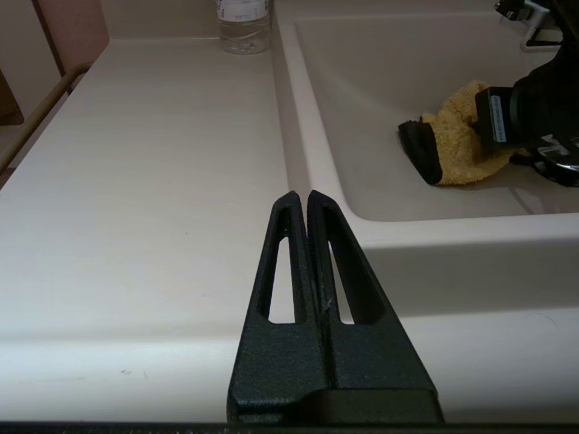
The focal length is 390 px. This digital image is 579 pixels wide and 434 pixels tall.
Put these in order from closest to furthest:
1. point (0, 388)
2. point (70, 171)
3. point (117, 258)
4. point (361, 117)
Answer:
1. point (0, 388)
2. point (117, 258)
3. point (70, 171)
4. point (361, 117)

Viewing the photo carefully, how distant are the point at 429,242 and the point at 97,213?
21.8 cm

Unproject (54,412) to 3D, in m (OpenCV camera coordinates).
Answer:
(-0.105, 0.088, 0.167)

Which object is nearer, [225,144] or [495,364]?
[495,364]

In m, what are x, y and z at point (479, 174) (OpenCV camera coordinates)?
(0.171, -0.038, 0.362)

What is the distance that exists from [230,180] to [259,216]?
48 mm

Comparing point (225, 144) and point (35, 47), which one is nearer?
point (225, 144)

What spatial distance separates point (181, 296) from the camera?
21.7cm

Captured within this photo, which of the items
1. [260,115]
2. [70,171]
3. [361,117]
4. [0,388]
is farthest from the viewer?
[361,117]

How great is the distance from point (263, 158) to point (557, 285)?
21.4 cm

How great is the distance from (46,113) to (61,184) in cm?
19.9

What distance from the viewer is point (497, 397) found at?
185 mm

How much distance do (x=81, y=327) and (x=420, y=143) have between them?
1.078 ft

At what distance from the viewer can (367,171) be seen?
37.9 cm

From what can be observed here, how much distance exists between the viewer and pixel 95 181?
0.293 meters

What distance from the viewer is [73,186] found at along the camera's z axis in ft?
0.941

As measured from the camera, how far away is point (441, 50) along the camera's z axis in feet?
1.451

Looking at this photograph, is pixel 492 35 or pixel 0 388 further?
pixel 492 35

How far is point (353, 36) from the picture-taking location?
43.2 centimetres

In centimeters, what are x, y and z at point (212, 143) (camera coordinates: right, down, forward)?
(-6.7, -6.4, 33.8)

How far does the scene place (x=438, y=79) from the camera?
1.496ft

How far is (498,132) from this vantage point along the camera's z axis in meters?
0.325

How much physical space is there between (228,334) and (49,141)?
0.256 metres
